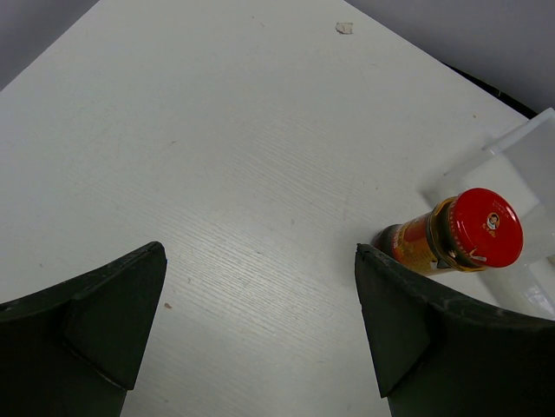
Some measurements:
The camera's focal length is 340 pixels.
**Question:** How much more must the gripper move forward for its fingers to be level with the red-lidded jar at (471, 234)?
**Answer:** about 2.8 inches

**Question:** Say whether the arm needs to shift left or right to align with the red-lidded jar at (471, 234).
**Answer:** right

